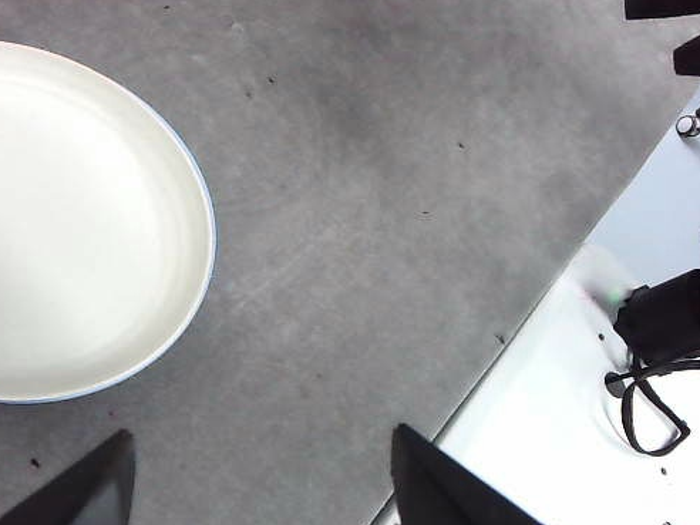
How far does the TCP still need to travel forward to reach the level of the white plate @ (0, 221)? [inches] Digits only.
9.0
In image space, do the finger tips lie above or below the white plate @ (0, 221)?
below
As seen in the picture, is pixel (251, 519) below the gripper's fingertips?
yes
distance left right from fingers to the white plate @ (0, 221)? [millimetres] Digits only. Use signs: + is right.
-140
